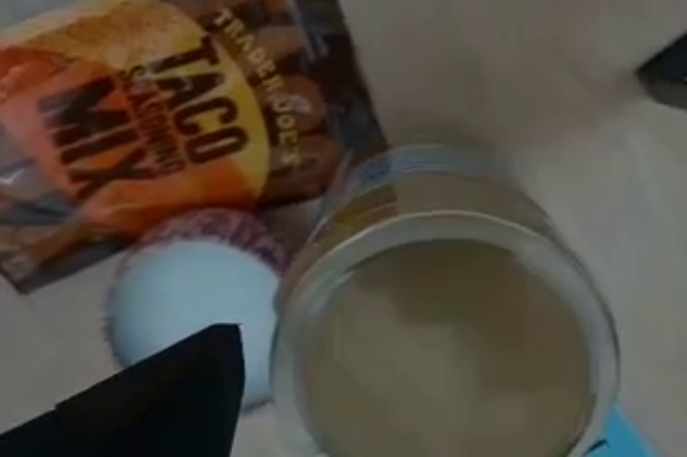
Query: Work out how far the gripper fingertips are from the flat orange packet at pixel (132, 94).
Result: 13.9 cm
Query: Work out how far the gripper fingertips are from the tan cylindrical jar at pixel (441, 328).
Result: 0.7 cm
